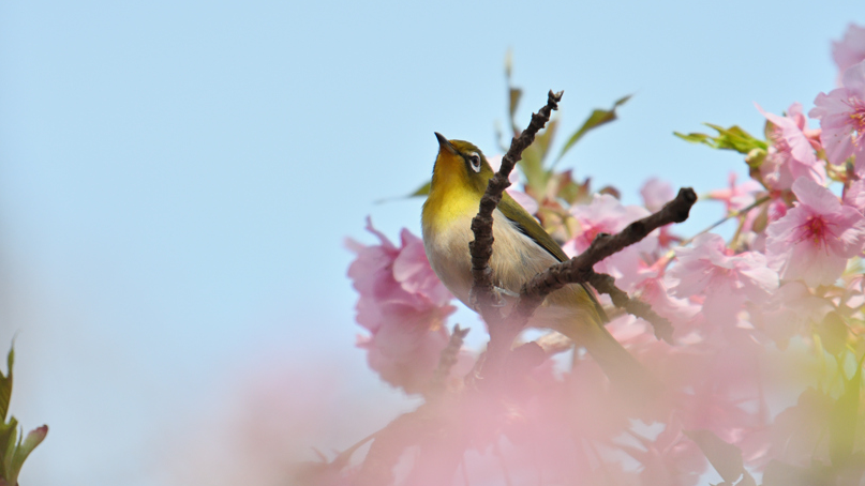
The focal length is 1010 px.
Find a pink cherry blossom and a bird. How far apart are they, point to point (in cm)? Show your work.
Pink cherry blossom: pixel (400, 309), depth ≈ 30.8 cm
Bird: pixel (510, 255), depth ≈ 33.6 cm
Offset in the image plane ≈ 4.2 cm
Depth offset = 33.6 − 30.8 = 2.8 cm
Straight-line distance = √(offset in the image plane² + depth offset²) = √(4.2² + 2.8²) = 5.0 cm
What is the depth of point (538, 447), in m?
0.280
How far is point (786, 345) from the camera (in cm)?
26.8
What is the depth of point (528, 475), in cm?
28.1
